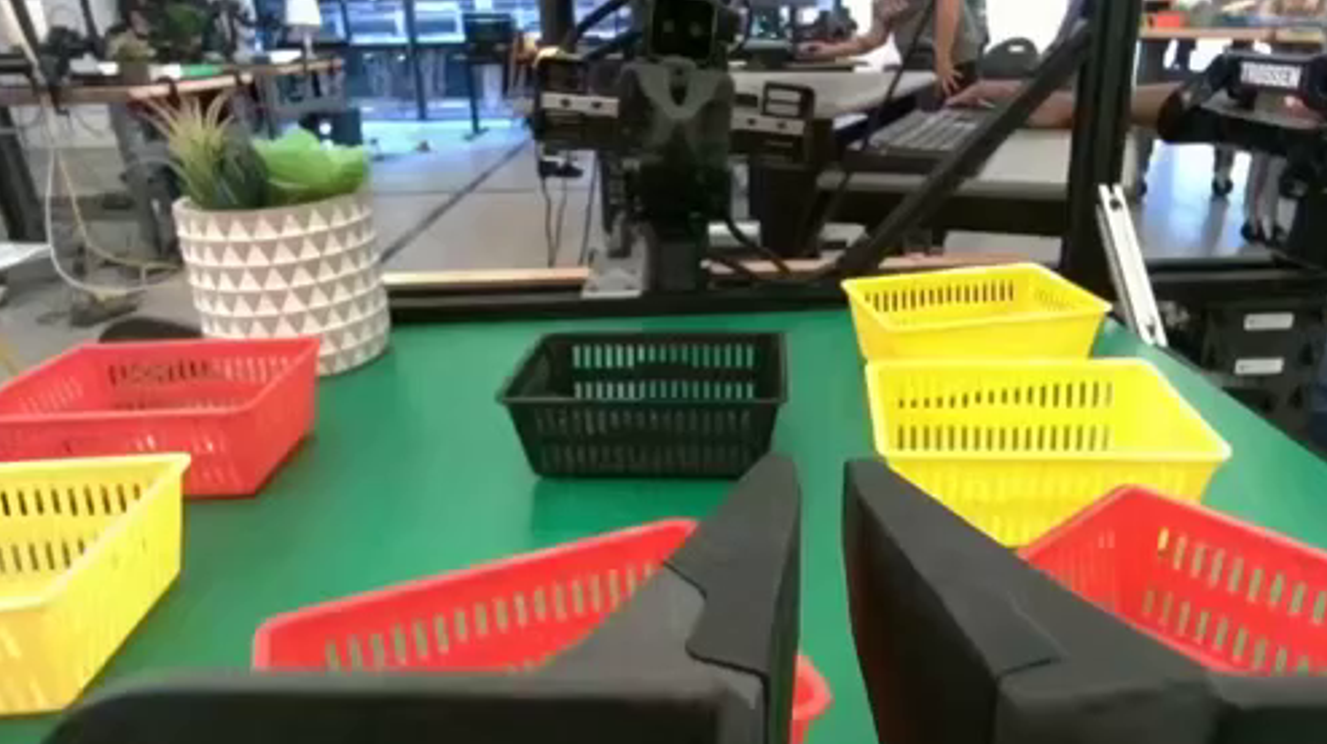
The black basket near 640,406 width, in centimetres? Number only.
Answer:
14.4
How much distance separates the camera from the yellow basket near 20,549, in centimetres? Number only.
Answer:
38.6
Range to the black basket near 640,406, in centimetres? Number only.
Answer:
46.3
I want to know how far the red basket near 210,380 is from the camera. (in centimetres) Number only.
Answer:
53.4
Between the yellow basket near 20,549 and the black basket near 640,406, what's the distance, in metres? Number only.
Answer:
0.287
